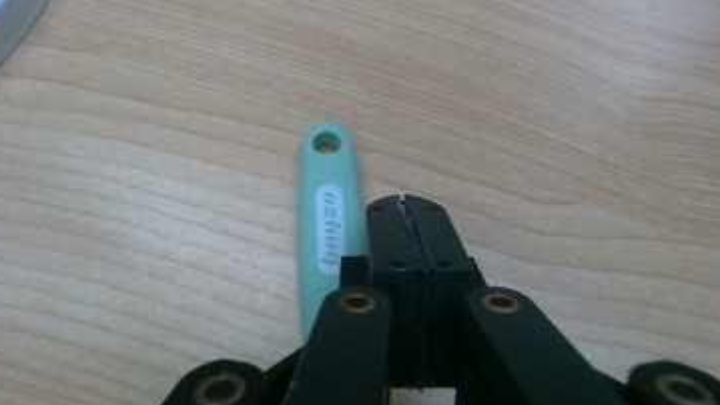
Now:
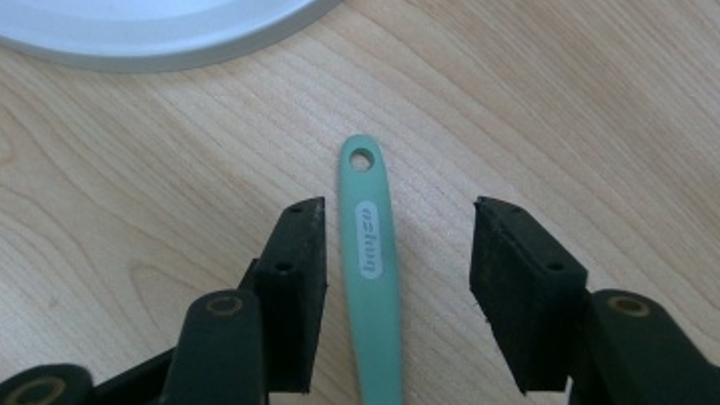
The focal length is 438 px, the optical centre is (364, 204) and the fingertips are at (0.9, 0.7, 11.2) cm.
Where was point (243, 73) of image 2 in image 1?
out of view
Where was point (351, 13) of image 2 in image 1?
[6, 79]
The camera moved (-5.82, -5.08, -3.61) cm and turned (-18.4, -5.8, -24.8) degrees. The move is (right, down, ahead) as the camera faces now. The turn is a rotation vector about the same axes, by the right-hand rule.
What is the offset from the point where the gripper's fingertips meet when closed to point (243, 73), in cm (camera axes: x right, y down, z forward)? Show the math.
Match in image 1: out of view, so can't triangulate
Depth by eye ≈ 14.9 cm
Right of the camera = (x - centre x) · depth / focal length = (243 - 364) · 14.9 / 438 = -4.1 cm
Down from the camera = (y - centre y) · depth / focal length = (73 - 204) · 14.9 / 438 = -4.5 cm
From the fingertips = (right, down, depth) - fingertips = (-4.1, -4.5, 14.9) - (0.9, 0.7, 11.2) = (-5.0, -5.2, 3.7) cm
Between the fingers? no
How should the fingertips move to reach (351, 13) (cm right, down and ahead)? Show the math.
Match in image 1: (6, 79)
Lens distortion: small
Without the rotation = (6, 79) rotated by (18.4, 5.8, 24.8) degrees = (133, -236)
Parallax in y = -236 - 13 = -249 px
Pixels from centre = -236 - 204 = -440 px
Depth = (focal length · move down - pixels from centre · move ahead) / parallax = (438 · (-5.08) - (-440) · (-3.61)) / (-249) = (-2225.04 - 1588.4) / (-249) = -3813.44 / (-249) = 15.3 cm
Right of the camera = (x - centre x) · depth / focal length = (351 - 364) · 15.3 / 438 = -0.5 cm
Down from the camera = (y - centre y) · depth / focal length = (13 - 204) · 15.3 / 438 = -6.7 cm
From the fingertips = (right, down, depth) - fingertips = (-0.5, -6.7, 15.3) - (0.9, 0.7, 11.2) = (-1.4, -7.4, 4.1) cm
Between the fingers? no
